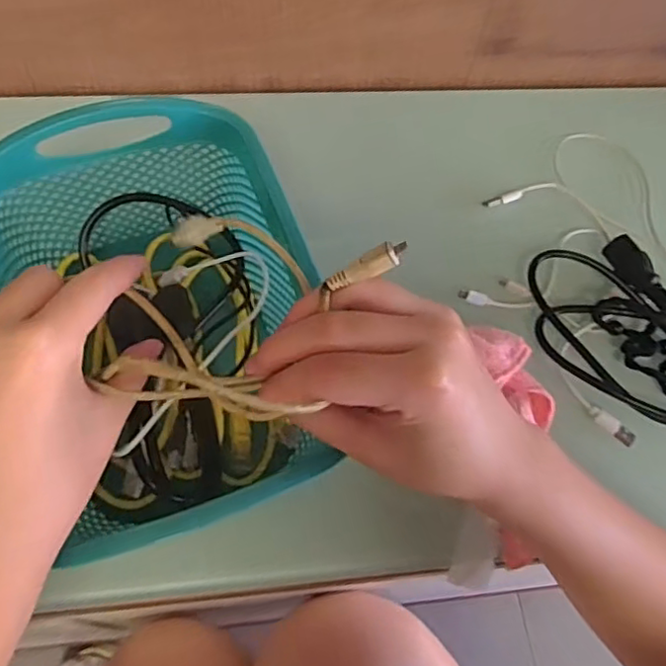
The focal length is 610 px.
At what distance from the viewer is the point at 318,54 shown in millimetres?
514

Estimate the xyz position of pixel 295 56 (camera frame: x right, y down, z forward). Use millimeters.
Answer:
(-33, -244, 512)

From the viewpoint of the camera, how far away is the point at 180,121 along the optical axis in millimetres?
373

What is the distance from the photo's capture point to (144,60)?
0.49m

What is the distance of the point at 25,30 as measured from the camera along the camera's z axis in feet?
1.51

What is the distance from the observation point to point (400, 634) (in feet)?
1.40

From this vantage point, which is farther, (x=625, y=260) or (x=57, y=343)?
(x=625, y=260)

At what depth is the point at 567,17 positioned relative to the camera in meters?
0.51

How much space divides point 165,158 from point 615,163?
0.39 metres

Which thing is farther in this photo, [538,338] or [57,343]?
[538,338]

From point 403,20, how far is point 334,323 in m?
0.37

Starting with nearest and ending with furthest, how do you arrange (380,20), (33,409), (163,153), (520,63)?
(33,409) < (163,153) < (380,20) < (520,63)

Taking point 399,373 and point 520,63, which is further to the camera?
point 520,63

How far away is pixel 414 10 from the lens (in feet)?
1.59

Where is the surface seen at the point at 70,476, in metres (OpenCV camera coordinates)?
(-0.095, 0.051, 0.227)

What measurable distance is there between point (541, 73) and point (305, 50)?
0.23 meters

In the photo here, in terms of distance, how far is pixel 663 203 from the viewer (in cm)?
104.4

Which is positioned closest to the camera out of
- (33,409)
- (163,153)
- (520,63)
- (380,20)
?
(33,409)

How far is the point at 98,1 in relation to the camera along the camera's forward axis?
44.3 cm

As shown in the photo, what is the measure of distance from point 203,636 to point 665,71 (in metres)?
0.64

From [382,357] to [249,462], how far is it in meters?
0.17

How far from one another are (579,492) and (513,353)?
119mm

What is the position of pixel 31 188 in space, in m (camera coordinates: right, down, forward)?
(-0.189, -0.092, 0.372)
